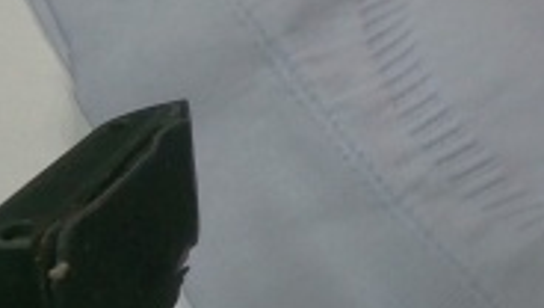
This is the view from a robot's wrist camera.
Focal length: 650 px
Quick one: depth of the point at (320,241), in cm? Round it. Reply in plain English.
The camera is separated from the point at (320,241) by 17 centimetres.
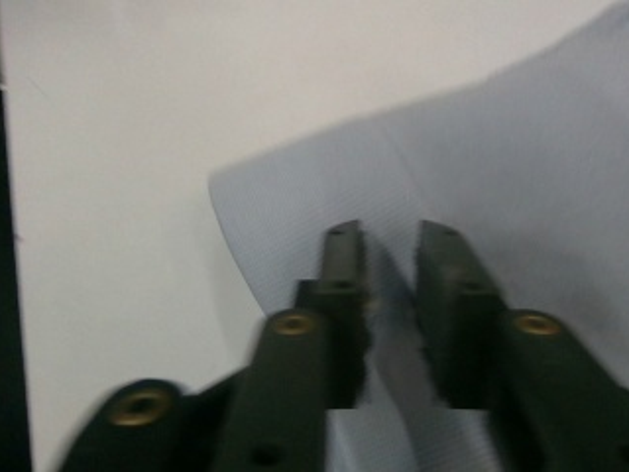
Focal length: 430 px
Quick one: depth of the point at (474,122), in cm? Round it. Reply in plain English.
The camera is separated from the point at (474,122) by 15 centimetres.
